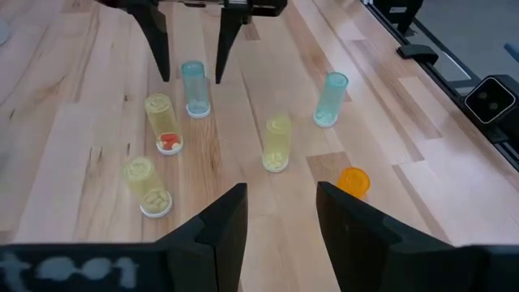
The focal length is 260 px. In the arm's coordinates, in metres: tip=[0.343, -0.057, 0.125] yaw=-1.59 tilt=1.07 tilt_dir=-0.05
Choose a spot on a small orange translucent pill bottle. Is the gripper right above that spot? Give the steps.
Small orange translucent pill bottle: pixel (353, 182)
Where the gripper would land: (263, 280)
Gap right in the picture ≈ 0.063 m
Gap up in the picture ≈ 0.052 m
Picture right, in the arm's axes = (cos(yaw), sin(yaw)) = (cos(-1.59), sin(-1.59)) = (-0.019, -1.000)
Picture up, in the arm's axes = (-sin(yaw), cos(yaw)) = (1.000, -0.019)
Move = gap right × picture right + gap up × picture up = 0.063 × (-0.019, -1.000) + 0.052 × (1.000, -0.019) = (0.051, -0.064) m
New position = tip + move = (0.343, -0.057) + (0.051, -0.064) = (0.394, -0.121) m
Length of the move = √(0.051² + (-0.064)²) = 0.082 m
Lined up (within 0.02 m)? 0.082 ≥ 0.02, so no
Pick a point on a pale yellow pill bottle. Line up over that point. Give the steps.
Pale yellow pill bottle: pixel (139, 173)
Where the gripper would land: (263, 280)
Gap right in the picture ≈ -0.093 m
Gap up in the picture ≈ 0.052 m
Picture right, in the arm's axes = (cos(yaw), sin(yaw)) = (cos(-1.59), sin(-1.59)) = (-0.019, -1.000)
Picture up, in the arm's axes = (-sin(yaw), cos(yaw)) = (1.000, -0.019)
Move = gap right × picture right + gap up × picture up = -0.093 × (-0.019, -1.000) + 0.052 × (1.000, -0.019) = (0.054, 0.092) m
New position = tip + move = (0.343, -0.057) + (0.054, 0.092) = (0.397, 0.035) m
Length of the move = √(0.054² + 0.092²) = 0.107 m
Lined up before the move (within 0.02 m)? 0.107 ≥ 0.02, so no
